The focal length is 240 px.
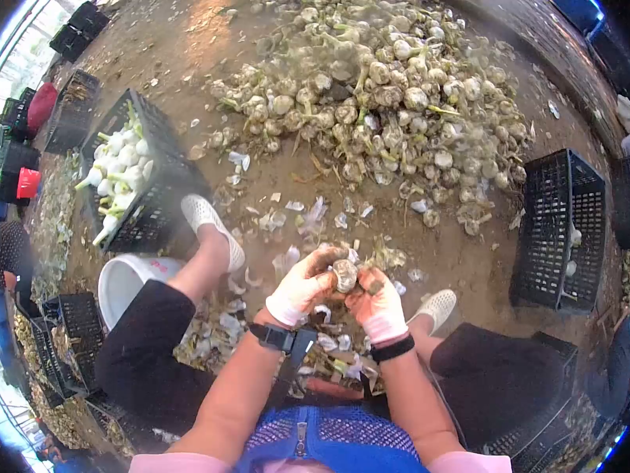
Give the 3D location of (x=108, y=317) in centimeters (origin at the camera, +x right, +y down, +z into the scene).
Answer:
(-54.2, 21.4, 43.1)

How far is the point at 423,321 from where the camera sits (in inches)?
21.09

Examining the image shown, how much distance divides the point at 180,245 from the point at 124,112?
508 millimetres

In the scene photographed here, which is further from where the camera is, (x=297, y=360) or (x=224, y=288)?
(x=224, y=288)

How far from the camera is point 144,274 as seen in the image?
0.43 meters

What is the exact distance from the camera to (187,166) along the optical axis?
0.59 metres

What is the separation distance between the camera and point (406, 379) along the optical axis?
0.29 metres

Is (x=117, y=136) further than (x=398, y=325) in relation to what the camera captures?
Yes

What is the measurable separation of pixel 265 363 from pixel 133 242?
0.52 meters

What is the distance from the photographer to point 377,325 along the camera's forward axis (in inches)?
13.11

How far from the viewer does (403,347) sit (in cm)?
31.1

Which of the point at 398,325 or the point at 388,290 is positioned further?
the point at 388,290

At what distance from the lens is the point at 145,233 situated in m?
0.55

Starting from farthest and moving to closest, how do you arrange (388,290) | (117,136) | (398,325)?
(117,136) > (388,290) > (398,325)

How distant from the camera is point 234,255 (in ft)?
1.91

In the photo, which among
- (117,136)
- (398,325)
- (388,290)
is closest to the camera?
(398,325)

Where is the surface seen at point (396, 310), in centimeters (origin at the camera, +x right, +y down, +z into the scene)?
(12.4, 11.2, 34.0)

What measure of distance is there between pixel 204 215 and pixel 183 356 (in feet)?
1.31

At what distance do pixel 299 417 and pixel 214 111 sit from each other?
0.82 metres

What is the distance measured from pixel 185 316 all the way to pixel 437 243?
2.092 ft

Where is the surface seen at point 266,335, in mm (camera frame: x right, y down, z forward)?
(-72, 147, 330)

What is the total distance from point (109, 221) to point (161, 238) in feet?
0.61

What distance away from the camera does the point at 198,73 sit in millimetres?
687
